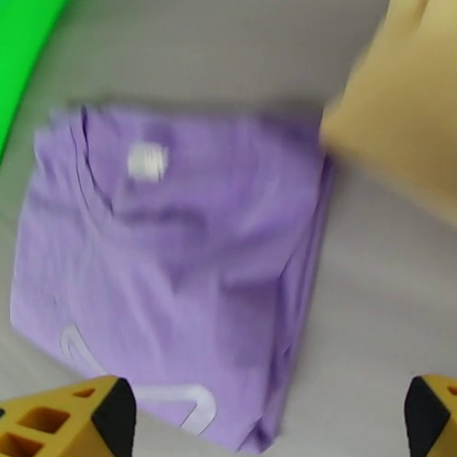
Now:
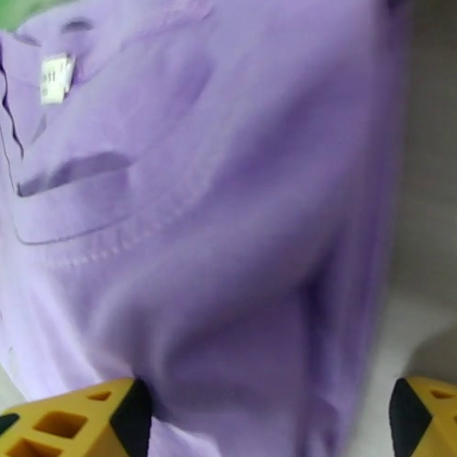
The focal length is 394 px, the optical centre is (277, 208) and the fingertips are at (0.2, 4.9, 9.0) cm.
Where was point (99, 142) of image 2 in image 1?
[190, 205]
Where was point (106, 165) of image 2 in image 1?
[193, 219]
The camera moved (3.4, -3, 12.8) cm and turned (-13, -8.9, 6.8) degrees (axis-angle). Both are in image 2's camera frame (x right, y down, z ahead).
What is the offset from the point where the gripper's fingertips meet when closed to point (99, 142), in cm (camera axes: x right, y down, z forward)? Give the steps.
In image 1: (190, 205)
Lens distortion: too large to triangulate
Depth ≈ 10.4 cm
Right of the camera ≈ -5.1 cm
Down from the camera ≈ -1.9 cm
From the fingertips = (right, down, depth) - fingertips = (-5.1, -1.9, 10.4) - (0.2, 4.9, 9.0) = (-5.3, -6.8, 1.4) cm
Would the fingertips close on that exact spot? no
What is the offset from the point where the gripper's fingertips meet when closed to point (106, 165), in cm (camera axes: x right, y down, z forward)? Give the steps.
In image 1: (193, 219)
Lens distortion: too large to triangulate
Depth ≈ 10.3 cm
Right of the camera ≈ -4.8 cm
Down from the camera ≈ -1.2 cm
From the fingertips = (right, down, depth) - fingertips = (-4.8, -1.2, 10.3) - (0.2, 4.9, 9.0) = (-5.0, -6.1, 1.3) cm
Would the fingertips close on that exact spot? no
